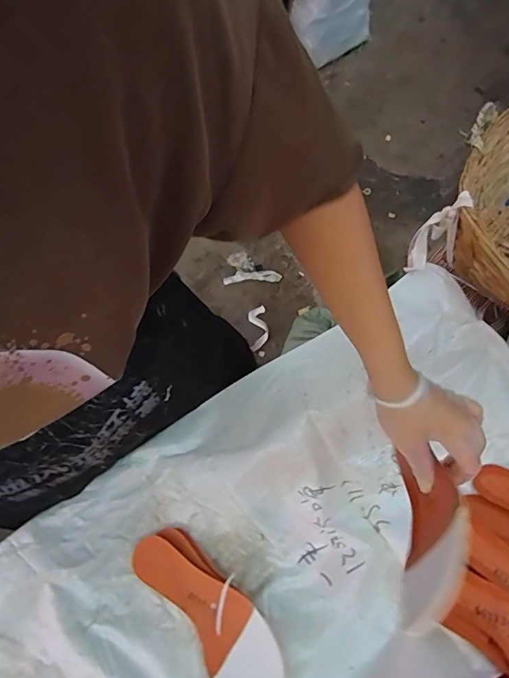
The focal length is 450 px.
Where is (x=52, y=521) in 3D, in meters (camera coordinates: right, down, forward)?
(-0.280, 0.255, 0.643)

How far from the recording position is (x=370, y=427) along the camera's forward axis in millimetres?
620

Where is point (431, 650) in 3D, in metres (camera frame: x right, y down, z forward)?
(0.208, 0.364, 0.513)

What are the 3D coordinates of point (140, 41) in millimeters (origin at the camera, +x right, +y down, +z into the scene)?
(-49, -130, 201)

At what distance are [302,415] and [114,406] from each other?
10.74 inches

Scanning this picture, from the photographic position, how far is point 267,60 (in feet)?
0.853

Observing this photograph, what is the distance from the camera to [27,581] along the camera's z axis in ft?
1.996

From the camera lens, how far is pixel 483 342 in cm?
64.5

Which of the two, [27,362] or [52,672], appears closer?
[27,362]

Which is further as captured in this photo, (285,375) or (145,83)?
(285,375)

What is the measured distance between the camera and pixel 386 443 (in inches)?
24.64

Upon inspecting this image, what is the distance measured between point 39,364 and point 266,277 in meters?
1.441

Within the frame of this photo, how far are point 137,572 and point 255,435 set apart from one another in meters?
0.236

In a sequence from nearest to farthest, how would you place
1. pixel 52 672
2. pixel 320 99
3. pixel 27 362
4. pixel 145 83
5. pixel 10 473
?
pixel 145 83 → pixel 27 362 → pixel 320 99 → pixel 10 473 → pixel 52 672

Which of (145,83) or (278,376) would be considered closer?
(145,83)

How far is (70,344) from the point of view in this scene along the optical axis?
0.262 metres

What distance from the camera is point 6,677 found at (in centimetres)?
57.8

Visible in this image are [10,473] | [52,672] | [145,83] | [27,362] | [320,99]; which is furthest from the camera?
[52,672]

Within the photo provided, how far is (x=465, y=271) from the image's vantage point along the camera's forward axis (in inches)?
27.79

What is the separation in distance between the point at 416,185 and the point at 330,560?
5.370 ft

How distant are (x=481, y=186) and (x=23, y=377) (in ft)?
2.693

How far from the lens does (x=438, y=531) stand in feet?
1.292

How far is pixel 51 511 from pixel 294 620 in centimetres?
36.4
